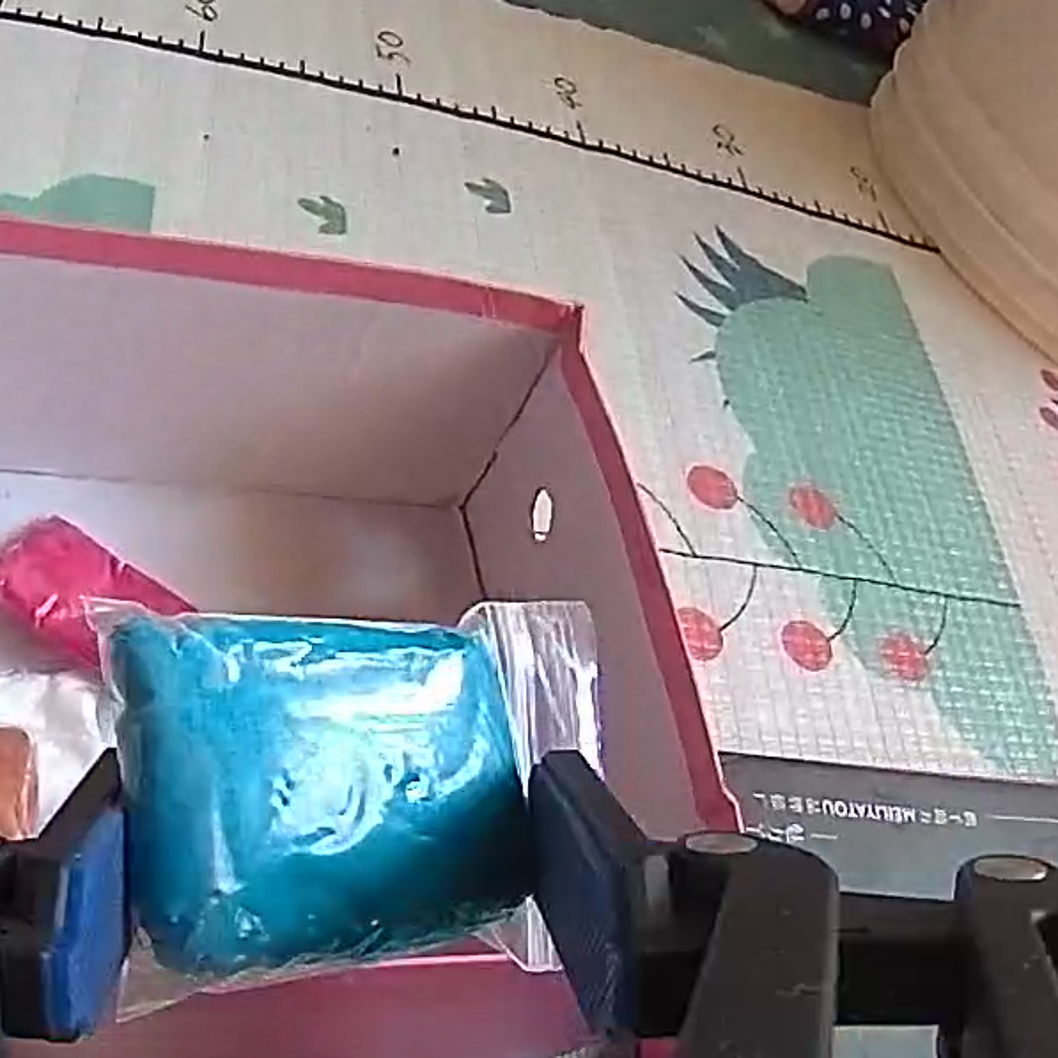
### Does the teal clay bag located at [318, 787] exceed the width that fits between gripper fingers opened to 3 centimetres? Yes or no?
yes

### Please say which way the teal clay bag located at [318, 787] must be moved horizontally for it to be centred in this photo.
right

